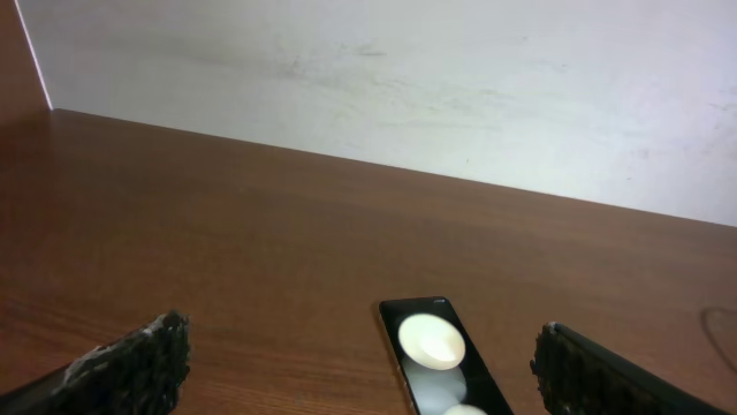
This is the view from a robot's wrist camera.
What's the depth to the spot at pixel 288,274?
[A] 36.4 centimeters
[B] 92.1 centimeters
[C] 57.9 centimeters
A

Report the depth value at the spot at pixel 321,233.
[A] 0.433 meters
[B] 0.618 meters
A

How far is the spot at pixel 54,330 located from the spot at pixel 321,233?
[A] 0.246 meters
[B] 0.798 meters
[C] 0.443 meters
A

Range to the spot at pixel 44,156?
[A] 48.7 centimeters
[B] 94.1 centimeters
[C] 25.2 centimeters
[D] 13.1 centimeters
A

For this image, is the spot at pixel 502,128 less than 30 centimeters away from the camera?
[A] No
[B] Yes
A

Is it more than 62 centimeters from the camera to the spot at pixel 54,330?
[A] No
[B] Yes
A

